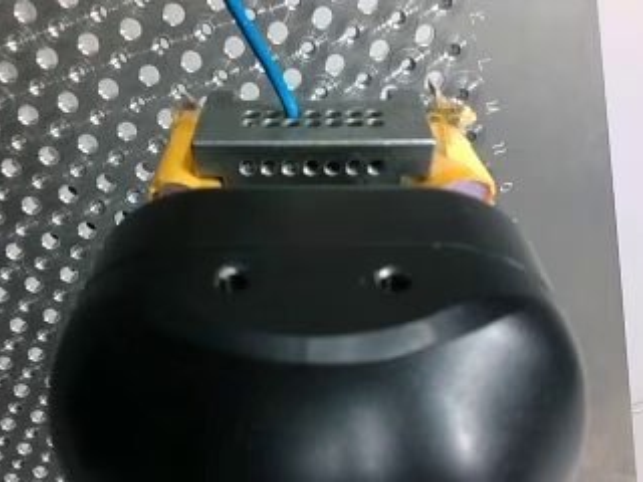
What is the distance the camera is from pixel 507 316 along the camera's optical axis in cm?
9.1

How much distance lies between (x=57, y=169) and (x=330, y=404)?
248 millimetres

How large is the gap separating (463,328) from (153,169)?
22.8 centimetres

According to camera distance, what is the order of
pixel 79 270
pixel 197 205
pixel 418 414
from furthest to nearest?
pixel 79 270 > pixel 197 205 > pixel 418 414

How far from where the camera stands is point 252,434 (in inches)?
3.08

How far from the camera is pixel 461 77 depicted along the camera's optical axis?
0.897 ft

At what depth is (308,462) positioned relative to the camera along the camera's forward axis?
0.253ft

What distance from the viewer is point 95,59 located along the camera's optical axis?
10.35 inches

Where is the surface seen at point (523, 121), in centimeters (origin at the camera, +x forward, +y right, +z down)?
(28.3, 9.3, -5.5)

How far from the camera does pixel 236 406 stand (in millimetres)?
79

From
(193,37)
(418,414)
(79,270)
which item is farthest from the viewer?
(79,270)

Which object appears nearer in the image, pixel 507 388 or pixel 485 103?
pixel 507 388

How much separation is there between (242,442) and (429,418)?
0.025m

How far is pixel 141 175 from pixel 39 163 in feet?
0.159

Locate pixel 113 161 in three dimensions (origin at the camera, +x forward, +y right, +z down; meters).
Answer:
(0.283, -0.099, -0.038)

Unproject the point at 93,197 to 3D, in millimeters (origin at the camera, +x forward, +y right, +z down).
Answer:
(290, -112, -21)

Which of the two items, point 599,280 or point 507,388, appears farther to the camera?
point 599,280

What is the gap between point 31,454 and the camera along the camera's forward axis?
1.181ft

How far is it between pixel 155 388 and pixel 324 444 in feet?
0.081

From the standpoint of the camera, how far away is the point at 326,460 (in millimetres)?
77

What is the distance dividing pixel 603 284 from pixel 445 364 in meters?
0.272

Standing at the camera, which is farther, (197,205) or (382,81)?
(382,81)

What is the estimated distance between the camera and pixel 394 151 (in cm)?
15.0
